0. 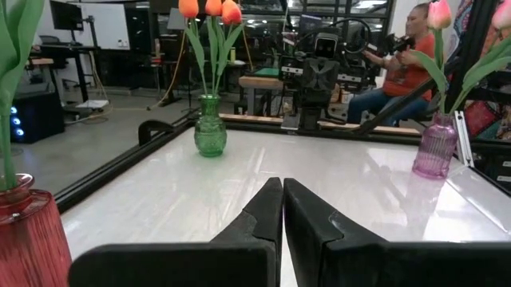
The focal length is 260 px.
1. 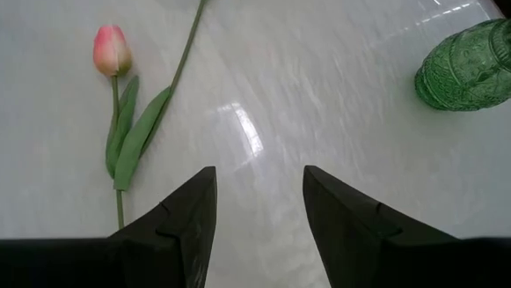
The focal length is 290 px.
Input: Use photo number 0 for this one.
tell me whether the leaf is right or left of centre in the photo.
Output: right
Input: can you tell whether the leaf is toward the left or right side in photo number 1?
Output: left
